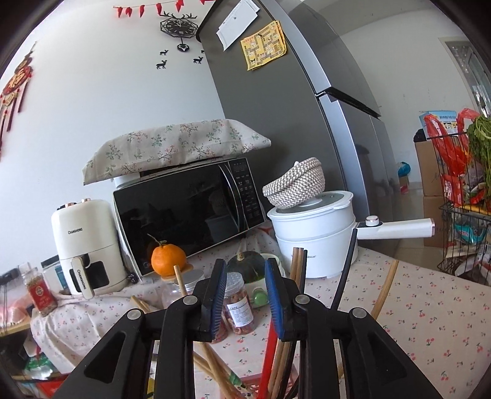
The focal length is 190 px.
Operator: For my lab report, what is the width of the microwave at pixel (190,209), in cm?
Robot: Around 25.8 cm across.
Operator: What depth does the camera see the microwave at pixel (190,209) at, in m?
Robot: About 0.527 m from the camera.
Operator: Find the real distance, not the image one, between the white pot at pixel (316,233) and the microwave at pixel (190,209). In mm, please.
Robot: I'd say 346 mm.
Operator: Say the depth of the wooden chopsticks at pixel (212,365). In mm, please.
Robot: The depth is 121 mm.
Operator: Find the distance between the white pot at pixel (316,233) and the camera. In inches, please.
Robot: I'd estimate 15.4 in.
